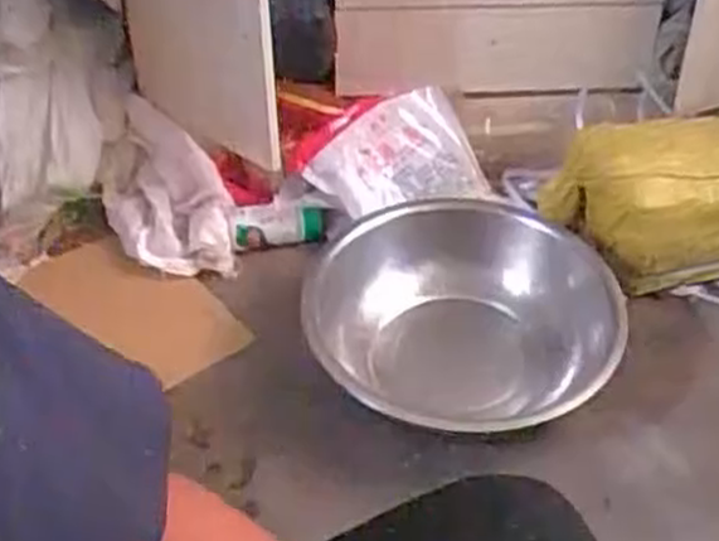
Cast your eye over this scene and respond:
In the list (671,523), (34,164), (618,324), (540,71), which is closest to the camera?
(671,523)

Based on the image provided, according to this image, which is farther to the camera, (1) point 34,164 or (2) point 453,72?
(2) point 453,72

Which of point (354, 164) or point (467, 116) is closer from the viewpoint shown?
point (354, 164)

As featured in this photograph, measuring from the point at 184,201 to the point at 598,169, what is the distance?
21.81 inches

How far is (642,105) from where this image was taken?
4.782 feet

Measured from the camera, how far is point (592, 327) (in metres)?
1.155

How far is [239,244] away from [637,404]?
56.7cm

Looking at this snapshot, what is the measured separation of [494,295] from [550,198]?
241 millimetres

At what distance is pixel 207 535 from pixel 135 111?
3.272ft

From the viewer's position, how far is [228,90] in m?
1.287

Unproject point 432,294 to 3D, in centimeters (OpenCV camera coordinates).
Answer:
(9.3, 3.0, 123.2)

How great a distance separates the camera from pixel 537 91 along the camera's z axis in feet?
4.676

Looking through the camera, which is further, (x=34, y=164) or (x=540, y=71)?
(x=540, y=71)

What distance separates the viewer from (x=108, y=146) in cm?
133.3

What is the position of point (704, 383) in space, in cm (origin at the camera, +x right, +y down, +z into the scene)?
(42.3, 13.9, 117.3)

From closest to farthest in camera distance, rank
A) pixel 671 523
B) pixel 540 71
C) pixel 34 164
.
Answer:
pixel 671 523, pixel 34 164, pixel 540 71

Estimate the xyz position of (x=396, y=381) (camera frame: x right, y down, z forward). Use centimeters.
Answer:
(4.5, 13.5, 118.8)

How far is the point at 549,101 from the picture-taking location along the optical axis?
1.438m

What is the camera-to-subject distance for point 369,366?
3.925 feet

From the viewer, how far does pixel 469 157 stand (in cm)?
135.5

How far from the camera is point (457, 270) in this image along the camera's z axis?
1234 mm

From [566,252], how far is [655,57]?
0.391 m

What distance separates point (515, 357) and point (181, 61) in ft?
1.922
